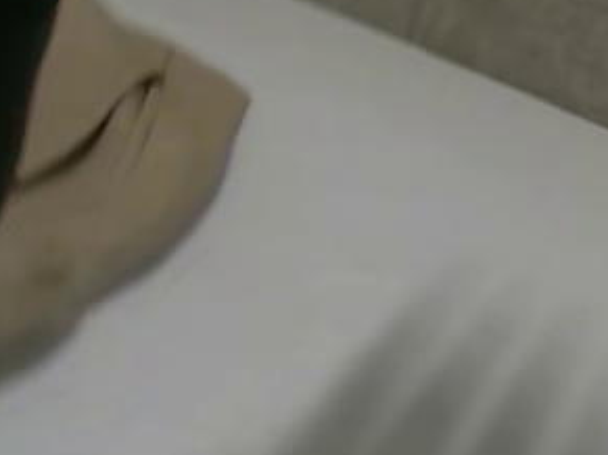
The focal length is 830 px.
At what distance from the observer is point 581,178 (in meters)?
0.564

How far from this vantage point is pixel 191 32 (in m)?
0.666

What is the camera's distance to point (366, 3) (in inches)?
27.24

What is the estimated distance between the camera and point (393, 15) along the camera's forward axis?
684mm

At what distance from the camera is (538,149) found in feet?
1.919
